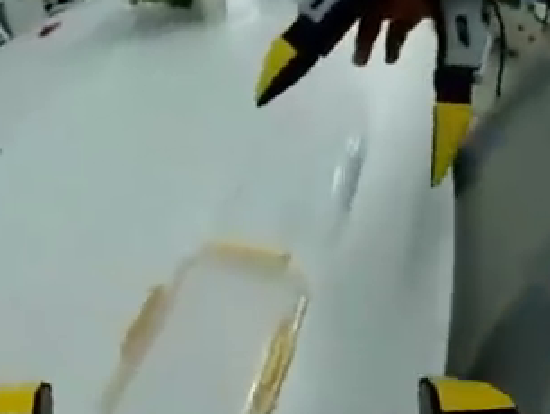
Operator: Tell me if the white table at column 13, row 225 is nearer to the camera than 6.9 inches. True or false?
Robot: False.
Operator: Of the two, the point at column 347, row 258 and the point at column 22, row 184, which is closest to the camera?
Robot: point at column 347, row 258
